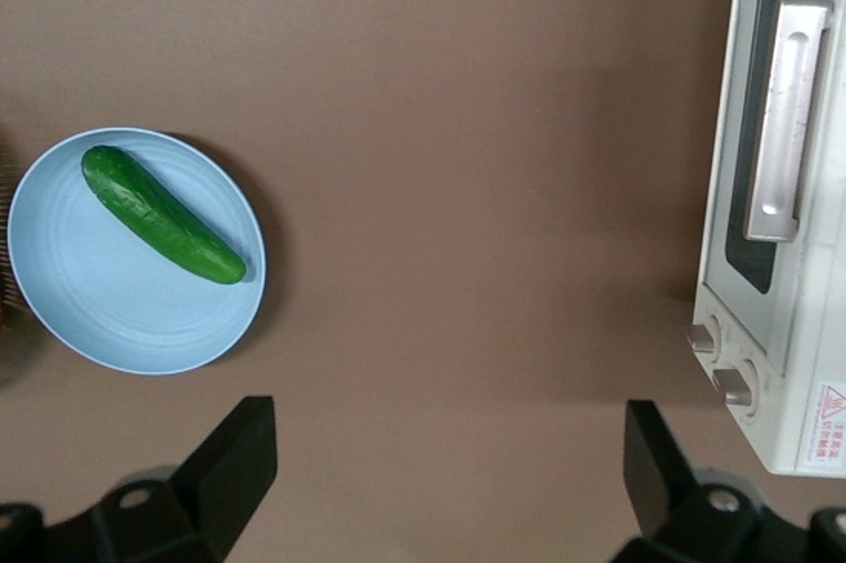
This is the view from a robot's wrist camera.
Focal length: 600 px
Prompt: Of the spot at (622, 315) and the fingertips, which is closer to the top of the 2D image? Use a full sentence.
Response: The spot at (622, 315) is closer to the top edge than the fingertips.

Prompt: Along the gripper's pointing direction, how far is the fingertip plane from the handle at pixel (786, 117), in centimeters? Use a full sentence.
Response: The forward distance from the fingertips along the approach axis to the handle at pixel (786, 117) is 17.6 centimeters.

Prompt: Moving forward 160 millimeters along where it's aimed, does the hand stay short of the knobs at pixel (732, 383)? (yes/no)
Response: yes

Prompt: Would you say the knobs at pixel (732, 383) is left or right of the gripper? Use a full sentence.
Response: In the photo, the knobs at pixel (732, 383) is found to the right of the gripper.

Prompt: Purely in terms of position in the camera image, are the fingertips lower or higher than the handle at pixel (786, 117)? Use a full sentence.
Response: The fingertips are lower in the camera image.

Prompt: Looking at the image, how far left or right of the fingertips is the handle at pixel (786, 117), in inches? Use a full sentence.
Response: The TCP must translate sideways to align with the handle at pixel (786, 117), by 6.5 inches right.

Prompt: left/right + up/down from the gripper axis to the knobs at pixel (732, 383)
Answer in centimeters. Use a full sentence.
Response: Aligning the claw with the knobs at pixel (732, 383) in the gripper frame takes 16.4 centimeters right and 10.2 centimeters down.

